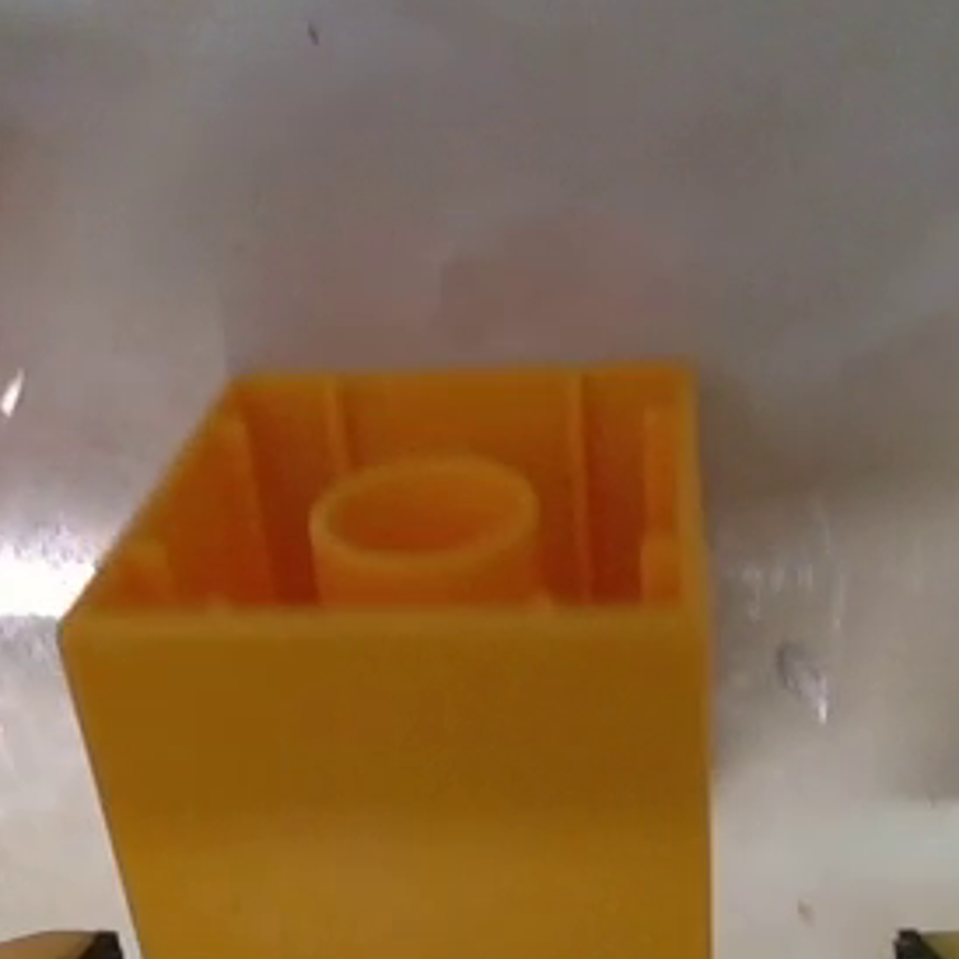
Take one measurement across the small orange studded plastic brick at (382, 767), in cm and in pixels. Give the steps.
Real span ~ 3.1 cm
Edges: (97, 771), (706, 763)
Apparent span = sqrt((706 - 97)**2 + (771 - 763)**2) = 609 px
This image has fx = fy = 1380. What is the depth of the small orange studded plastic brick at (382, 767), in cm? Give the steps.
Depth = focal length * real span / apparent span = 1380 * 3.1 / 609 = 7.0 cm
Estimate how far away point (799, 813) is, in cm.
10.6
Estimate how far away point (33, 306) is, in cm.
9.3
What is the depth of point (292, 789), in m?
0.07
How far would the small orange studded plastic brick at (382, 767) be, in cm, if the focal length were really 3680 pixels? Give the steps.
Depth = focal length * real span / apparent span = 3680 * 3.1 / 609 = 18.7 cm
